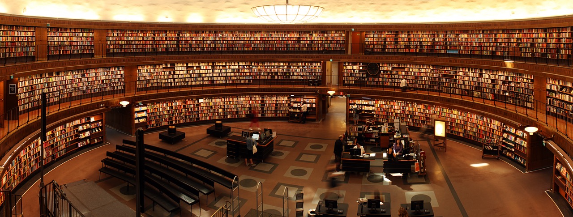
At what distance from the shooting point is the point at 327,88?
60.6 feet

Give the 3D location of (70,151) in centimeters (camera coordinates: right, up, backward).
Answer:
(-715, -144, -1389)

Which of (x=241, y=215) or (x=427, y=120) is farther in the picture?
(x=427, y=120)

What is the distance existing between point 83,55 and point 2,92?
14.4 feet

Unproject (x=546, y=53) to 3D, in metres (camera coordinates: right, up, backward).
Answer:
(8.31, 1.74, -13.37)

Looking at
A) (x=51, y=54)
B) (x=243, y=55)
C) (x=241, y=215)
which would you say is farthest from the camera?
(x=243, y=55)

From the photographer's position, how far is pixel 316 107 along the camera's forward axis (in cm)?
1892

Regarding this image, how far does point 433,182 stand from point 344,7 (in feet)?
22.5

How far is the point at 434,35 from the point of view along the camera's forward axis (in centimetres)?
1753

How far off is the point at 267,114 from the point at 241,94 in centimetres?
170

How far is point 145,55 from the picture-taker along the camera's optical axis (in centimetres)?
1750

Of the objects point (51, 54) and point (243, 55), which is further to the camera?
point (243, 55)

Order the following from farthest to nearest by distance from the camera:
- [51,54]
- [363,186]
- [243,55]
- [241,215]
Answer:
[243,55] > [51,54] > [363,186] > [241,215]

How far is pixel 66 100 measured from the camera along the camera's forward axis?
1488 centimetres

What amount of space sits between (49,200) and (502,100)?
1434 cm

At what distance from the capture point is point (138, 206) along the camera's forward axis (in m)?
5.83

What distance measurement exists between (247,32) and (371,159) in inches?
389

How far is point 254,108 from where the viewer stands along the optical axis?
19.2m

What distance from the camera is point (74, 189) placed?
29.3ft

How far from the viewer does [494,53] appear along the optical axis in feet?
51.9

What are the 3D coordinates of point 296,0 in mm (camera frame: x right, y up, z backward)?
(294, 3309, -12797)

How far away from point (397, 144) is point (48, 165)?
1051 centimetres
